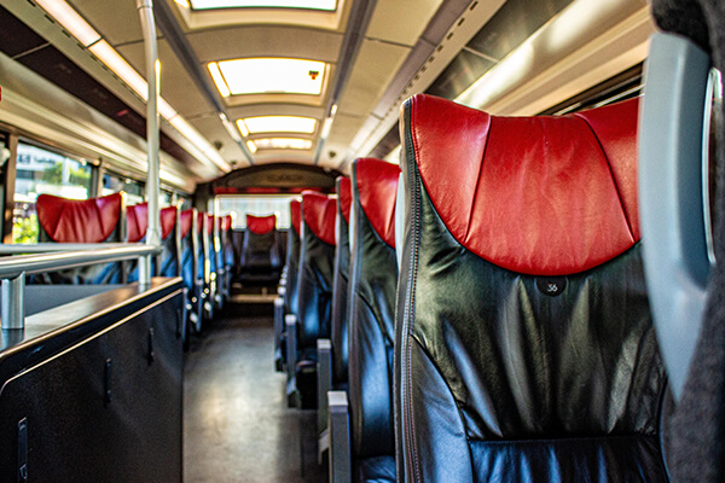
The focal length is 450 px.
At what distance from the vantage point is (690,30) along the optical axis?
311mm

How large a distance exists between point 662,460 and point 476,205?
0.63 meters

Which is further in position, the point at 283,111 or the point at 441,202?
the point at 283,111

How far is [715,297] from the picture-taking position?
0.85 ft

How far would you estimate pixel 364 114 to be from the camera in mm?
6027

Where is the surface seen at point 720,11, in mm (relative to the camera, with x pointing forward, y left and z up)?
(264, -212, 136)

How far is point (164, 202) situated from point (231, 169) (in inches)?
90.9

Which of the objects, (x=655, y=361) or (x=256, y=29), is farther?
(x=256, y=29)

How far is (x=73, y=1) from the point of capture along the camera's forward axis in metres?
2.77

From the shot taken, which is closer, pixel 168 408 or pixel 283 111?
pixel 168 408

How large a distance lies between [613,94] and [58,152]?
15.8 ft

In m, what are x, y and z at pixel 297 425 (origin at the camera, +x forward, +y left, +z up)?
(3.10, 0.45, -1.28)

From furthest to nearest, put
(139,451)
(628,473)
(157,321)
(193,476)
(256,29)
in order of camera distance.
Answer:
1. (256,29)
2. (193,476)
3. (157,321)
4. (139,451)
5. (628,473)

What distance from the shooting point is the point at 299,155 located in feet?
33.8

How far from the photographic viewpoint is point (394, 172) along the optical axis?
1753mm

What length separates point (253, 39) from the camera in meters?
3.88

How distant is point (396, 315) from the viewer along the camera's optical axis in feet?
3.24

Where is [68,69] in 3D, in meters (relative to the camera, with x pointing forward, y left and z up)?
(3.53, 2.33, 1.36)

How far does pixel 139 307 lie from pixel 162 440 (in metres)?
0.52

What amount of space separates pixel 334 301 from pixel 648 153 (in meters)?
2.08

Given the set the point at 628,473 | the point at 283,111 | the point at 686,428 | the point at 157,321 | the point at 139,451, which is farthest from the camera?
the point at 283,111

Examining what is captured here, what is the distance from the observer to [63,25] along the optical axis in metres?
2.94

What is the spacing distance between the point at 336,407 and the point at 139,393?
60 cm
